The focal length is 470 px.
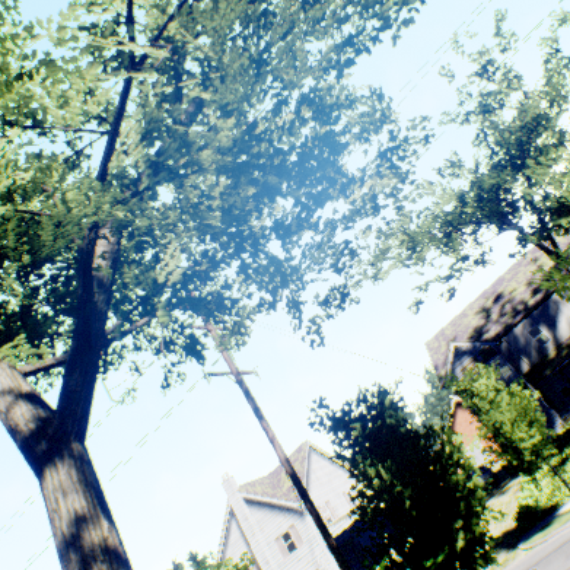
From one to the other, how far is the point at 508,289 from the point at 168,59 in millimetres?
38427

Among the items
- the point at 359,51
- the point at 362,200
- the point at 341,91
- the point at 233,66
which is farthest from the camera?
the point at 341,91

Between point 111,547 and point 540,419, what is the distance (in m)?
19.2

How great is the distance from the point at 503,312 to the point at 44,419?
37.8 m

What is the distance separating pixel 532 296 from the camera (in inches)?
1382

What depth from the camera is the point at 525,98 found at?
22726mm

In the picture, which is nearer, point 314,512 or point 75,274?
point 75,274

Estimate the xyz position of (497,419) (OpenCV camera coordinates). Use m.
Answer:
(8.58, 5.24, 18.93)

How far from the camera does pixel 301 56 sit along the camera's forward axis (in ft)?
14.6

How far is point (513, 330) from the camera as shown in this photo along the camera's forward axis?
3515cm

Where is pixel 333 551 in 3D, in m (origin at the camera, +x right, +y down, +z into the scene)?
(1.19, 6.16, 11.76)

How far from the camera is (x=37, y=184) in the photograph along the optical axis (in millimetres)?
3582

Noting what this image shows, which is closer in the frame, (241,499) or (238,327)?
(238,327)

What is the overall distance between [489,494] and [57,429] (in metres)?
36.0

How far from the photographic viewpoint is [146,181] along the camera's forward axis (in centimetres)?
319

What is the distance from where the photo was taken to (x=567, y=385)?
3288cm

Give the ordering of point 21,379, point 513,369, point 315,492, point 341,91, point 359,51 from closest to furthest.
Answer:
1. point 359,51
2. point 21,379
3. point 341,91
4. point 513,369
5. point 315,492

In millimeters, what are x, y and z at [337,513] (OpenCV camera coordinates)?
(4650, 19056, 42027)

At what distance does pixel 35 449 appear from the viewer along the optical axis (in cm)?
443

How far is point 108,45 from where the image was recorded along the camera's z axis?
3.47m

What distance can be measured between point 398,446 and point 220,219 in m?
8.12

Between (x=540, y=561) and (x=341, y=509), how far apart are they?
28606mm

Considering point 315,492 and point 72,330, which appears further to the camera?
point 315,492
